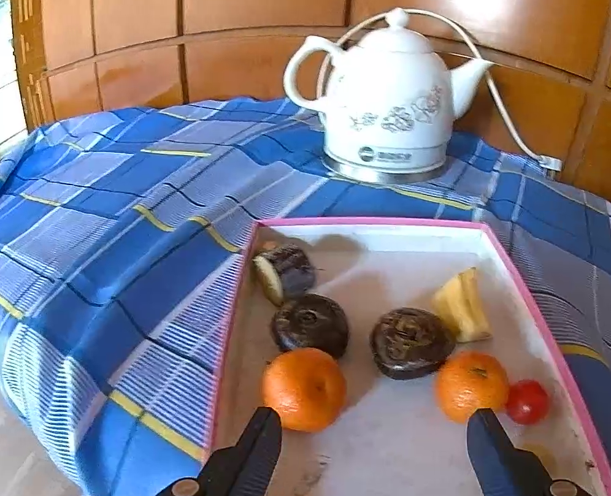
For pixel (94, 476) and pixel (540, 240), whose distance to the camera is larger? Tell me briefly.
Pixel (540, 240) is the more distant one.
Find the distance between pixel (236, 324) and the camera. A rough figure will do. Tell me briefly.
Pixel (236, 324) sits about 0.22 metres away.
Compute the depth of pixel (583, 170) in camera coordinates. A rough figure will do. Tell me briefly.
It's about 0.45 metres away.
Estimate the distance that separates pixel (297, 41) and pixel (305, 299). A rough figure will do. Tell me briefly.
My estimate is 0.55 metres.
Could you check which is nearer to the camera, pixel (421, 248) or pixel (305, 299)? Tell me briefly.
Pixel (305, 299) is the nearer one.
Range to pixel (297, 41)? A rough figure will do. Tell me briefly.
0.60 metres or so.
